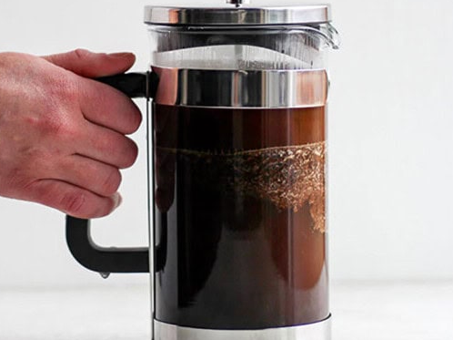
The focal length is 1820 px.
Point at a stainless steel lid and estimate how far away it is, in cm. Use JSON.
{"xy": [236, 15], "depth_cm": 101.7}
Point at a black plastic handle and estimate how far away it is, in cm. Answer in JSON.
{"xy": [82, 227], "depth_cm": 109.3}
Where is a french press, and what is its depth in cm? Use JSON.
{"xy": [234, 182], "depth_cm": 103.5}
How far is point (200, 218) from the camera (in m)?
1.045
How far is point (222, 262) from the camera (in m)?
1.041
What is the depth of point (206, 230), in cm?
104.4
